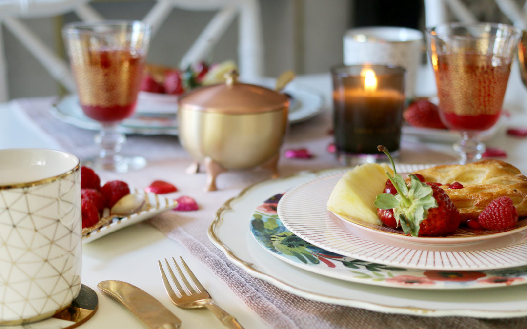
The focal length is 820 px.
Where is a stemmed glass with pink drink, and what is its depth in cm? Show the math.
Pixel: (109, 81)
Edges: (105, 21), (114, 170)
Size in the image = sqrt((114 - 105)^2 + (170 - 21)^2) = 149 px
True size: about 14.8 cm
Depth = focal length * true size / size in the image = 820 * 14.8 / 149 = 81.4 cm
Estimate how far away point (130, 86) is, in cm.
81.5
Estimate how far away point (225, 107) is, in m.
0.724
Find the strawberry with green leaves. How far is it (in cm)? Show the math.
Pixel: (419, 206)
Edges: (378, 148), (455, 229)
Size in the image = sqrt((455 - 378)^2 + (229 - 148)^2) = 112 px
True size: about 7.6 cm
Depth = focal length * true size / size in the image = 820 * 7.6 / 112 = 55.6 cm
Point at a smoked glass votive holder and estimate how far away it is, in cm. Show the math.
Pixel: (367, 111)
Edges: (362, 163), (371, 65)
Size in the image = sqrt((371 - 362)^2 + (163 - 65)^2) = 98 px
True size: about 9.5 cm
Depth = focal length * true size / size in the image = 820 * 9.5 / 98 = 79.5 cm
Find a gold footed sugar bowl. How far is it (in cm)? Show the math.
Pixel: (232, 126)
Edges: (178, 132), (287, 122)
Size in the image = sqrt((287 - 178)^2 + (132 - 122)^2) = 109 px
True size: about 9.9 cm
Depth = focal length * true size / size in the image = 820 * 9.9 / 109 = 74.5 cm
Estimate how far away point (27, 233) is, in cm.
50.3
